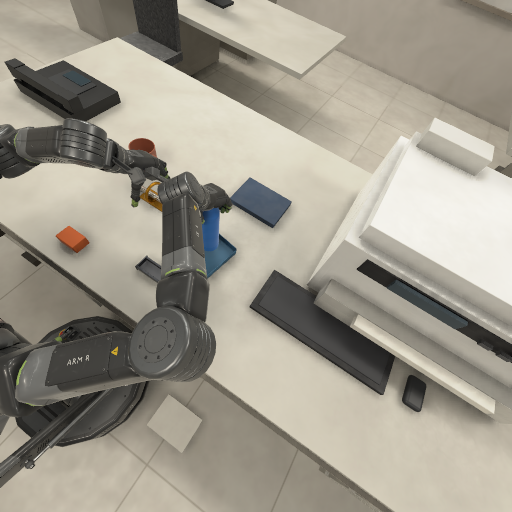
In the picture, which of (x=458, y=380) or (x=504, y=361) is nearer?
(x=504, y=361)

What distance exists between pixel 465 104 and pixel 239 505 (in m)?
4.614

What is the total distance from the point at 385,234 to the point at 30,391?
0.745m

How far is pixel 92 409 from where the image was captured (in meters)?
1.093

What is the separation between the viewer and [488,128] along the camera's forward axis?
3234 millimetres

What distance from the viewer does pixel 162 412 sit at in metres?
1.313

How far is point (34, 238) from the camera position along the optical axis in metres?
0.899

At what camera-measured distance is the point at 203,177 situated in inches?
45.29

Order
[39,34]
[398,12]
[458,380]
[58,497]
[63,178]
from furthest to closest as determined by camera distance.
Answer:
1. [398,12]
2. [39,34]
3. [58,497]
4. [63,178]
5. [458,380]

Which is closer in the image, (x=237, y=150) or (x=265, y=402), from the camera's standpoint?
(x=265, y=402)

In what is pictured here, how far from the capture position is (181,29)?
7.741ft

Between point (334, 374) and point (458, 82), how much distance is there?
13.447ft

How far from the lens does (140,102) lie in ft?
4.355

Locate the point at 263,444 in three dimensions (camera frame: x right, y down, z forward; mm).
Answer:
(38, 962, 1332)

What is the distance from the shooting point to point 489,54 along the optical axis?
2.901 m

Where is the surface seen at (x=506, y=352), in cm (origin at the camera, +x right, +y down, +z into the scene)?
(64.0, 24.7, 66.7)

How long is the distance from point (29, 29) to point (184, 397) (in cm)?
396.8

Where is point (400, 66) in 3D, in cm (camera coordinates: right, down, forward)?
(187.1, -245.4, 338.1)

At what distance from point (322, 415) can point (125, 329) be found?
38.16 inches

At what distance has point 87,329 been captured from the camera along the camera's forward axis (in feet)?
4.049

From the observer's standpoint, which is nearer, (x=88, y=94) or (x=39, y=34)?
(x=88, y=94)

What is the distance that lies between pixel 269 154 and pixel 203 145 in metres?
0.321

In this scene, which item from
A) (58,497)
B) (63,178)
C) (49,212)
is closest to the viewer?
(49,212)
